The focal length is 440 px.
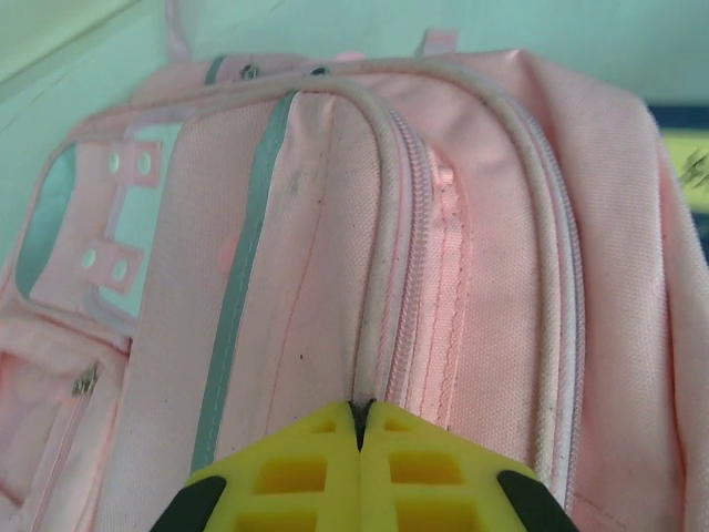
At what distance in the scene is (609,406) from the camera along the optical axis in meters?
0.113

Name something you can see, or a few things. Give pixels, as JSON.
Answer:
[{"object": "bag", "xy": [321, 223]}]

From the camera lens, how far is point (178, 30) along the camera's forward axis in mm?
394

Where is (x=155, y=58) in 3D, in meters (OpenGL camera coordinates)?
(-0.180, 0.187, -0.390)

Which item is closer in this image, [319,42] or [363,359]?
[363,359]

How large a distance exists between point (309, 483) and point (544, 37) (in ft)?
1.310

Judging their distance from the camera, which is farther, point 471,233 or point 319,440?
point 471,233

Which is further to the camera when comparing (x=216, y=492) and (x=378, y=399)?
(x=378, y=399)

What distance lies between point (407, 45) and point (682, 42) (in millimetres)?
218

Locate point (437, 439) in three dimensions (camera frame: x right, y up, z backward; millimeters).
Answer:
(14, -29, -73)

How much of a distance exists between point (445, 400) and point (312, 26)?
37.0cm

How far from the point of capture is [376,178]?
10.6cm

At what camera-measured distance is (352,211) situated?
10.6 centimetres

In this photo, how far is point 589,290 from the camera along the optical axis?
0.383 ft

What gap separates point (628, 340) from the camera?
0.365 ft

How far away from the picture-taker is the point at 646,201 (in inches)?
4.55

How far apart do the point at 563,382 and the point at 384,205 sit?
0.061 meters

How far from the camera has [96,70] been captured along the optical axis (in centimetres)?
39.5
